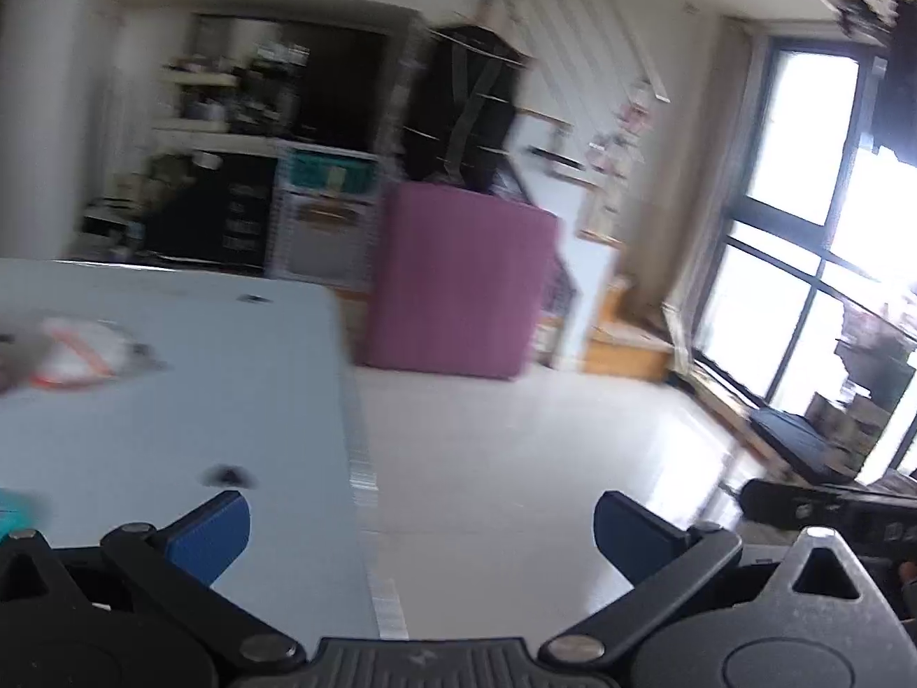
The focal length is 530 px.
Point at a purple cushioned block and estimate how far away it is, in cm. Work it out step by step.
Pixel: (463, 269)
Edge pixels: (446, 373), (477, 193)
Apparent span = sqrt((477 - 446)**2 + (373 - 193)**2) = 183 px
Physical span ~ 73.6 cm
Distance from the camera = focal length * physical span / apparent span = 530 * 73.6 / 183 = 213.2 cm
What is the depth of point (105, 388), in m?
0.36
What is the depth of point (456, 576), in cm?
123.3
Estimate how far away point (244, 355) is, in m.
0.46
